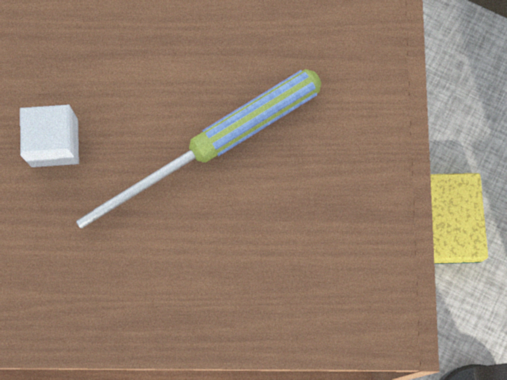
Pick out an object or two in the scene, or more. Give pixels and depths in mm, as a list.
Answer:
- cube (49, 135): 423 mm

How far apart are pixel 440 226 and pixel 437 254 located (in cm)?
3.0

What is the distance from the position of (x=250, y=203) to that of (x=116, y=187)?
67 millimetres

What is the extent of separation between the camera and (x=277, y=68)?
0.456m

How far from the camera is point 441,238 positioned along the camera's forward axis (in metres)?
0.951

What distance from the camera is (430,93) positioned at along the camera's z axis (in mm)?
1021

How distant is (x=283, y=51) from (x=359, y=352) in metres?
0.157

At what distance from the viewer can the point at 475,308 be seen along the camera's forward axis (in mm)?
960

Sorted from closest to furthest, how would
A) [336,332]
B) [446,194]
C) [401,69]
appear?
[336,332]
[401,69]
[446,194]

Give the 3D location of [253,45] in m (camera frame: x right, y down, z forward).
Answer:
(0.000, -0.074, 0.459)

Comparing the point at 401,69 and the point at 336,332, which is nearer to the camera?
the point at 336,332

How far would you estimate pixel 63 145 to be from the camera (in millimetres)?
422

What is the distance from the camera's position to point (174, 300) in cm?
42.7

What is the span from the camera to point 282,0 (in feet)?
1.527

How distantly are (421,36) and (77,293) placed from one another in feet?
0.710

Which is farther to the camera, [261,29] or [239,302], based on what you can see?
[261,29]

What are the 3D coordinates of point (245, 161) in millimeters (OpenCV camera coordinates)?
(-4, -14, 444)

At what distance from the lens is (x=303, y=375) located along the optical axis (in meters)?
0.590
